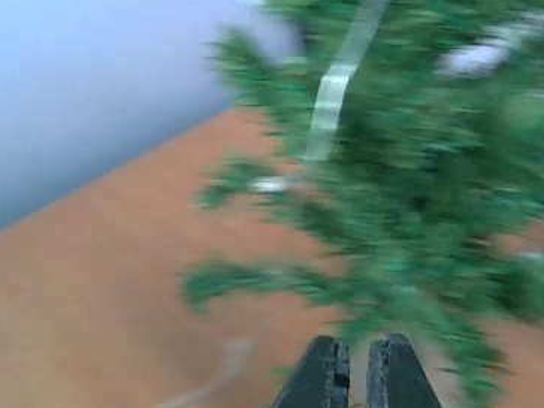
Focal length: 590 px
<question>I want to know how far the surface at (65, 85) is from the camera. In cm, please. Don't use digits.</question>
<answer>Seventy-six centimetres</answer>
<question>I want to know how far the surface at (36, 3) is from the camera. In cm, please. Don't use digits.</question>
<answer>Seventy centimetres</answer>
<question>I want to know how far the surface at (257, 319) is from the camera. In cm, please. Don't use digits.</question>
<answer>Fifty-four centimetres</answer>
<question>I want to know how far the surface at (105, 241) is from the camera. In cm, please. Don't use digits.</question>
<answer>Sixty-seven centimetres</answer>
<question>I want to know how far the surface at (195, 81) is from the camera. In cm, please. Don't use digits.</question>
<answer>Eighty-eight centimetres</answer>
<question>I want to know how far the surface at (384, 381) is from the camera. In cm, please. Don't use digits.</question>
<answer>Eight centimetres</answer>
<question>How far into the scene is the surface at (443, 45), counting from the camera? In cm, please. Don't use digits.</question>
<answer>Twenty-two centimetres</answer>
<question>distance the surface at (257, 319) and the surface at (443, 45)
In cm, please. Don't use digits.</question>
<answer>Thirty-seven centimetres</answer>
